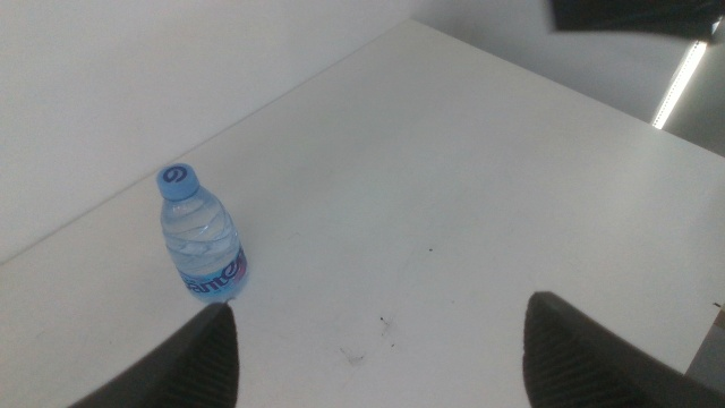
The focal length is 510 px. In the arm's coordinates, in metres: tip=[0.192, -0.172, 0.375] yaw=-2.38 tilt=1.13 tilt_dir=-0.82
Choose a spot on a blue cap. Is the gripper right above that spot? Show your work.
Blue cap: at (177, 180)
Going straight down, the gripper lands: below the image
Gap right in the image: about -0.156 m
Gap up in the image: about 0.250 m
Image right, in the arm's axes = (cos(yaw), sin(yaw)) = (cos(-2.38), sin(-2.38)) = (-0.724, -0.690)
Image up, in the arm's axes = (-sin(yaw), cos(yaw)) = (0.690, -0.724)
Move = gap right * image right + gap up * image up = -0.156 * (-0.724, -0.690) + 0.250 * (0.690, -0.724) = (0.285, -0.073) m
Goal = tip + move = (0.192, -0.172) + (0.285, -0.073) = (0.477, -0.245) m
Distance to move = sqrt(0.285^2 + (-0.073)^2) = 0.294 m
Lined up (within 0.02 m)? 0.294 >= 0.02, so no
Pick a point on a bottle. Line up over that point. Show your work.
Bottle: at (197, 226)
Going straight down, the gripper lands: below the image
Gap right in the image: about -0.150 m
Gap up in the image: about 0.241 m
Image right, in the arm's axes = (cos(yaw), sin(yaw)) = (cos(-2.38), sin(-2.38)) = (-0.724, -0.690)
Image up, in the arm's axes = (-sin(yaw), cos(yaw)) = (0.690, -0.724)
Move = gap right * image right + gap up * image up = -0.150 * (-0.724, -0.690) + 0.241 * (0.690, -0.724) = (0.275, -0.071) m
Goal = tip + move = (0.192, -0.172) + (0.275, -0.071) = (0.467, -0.243) m
Distance to move = sqrt(0.275^2 + (-0.071)^2) = 0.284 m
Lined up already (within 0.02 m)? 0.284 >= 0.02, so no
